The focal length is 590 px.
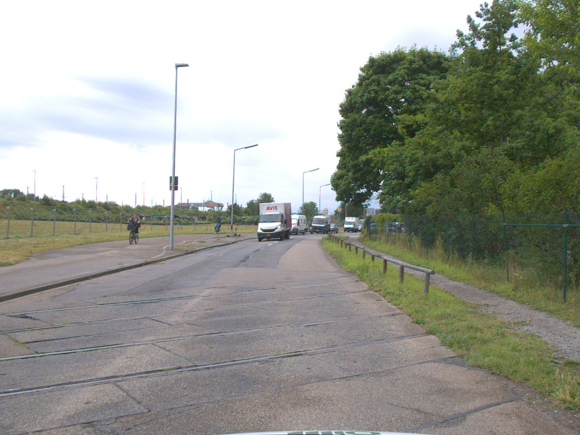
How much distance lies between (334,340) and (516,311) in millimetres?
4441

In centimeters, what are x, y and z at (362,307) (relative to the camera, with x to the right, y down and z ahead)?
(130, 154, 1046)

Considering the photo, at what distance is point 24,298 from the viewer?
11.4m

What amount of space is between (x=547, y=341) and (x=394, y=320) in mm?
2256

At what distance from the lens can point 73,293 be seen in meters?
12.0

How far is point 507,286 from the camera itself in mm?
13162

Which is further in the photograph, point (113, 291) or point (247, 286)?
point (247, 286)

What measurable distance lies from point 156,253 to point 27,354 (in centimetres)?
1834

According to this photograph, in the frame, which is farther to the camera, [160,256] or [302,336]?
[160,256]

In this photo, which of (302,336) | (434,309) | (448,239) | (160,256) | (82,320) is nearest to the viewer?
(302,336)

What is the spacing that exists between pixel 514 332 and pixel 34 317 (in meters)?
7.17

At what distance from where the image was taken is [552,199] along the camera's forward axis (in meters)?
15.5

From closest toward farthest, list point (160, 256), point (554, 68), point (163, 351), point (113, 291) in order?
point (163, 351) → point (113, 291) → point (554, 68) → point (160, 256)

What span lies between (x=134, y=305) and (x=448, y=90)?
19.0 meters

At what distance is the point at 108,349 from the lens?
7058 mm

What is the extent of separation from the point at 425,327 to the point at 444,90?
62.3ft

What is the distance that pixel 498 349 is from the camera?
6.77 meters

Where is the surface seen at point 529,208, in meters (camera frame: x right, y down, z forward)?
(6.55, -0.24, 15.85)

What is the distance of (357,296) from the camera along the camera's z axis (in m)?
12.2

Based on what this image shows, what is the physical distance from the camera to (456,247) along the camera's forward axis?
2048 centimetres

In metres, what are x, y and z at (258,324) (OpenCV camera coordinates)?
(-0.47, 1.53, 8.74)

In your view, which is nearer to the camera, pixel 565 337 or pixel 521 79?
pixel 565 337

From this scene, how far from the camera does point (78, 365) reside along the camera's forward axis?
626cm
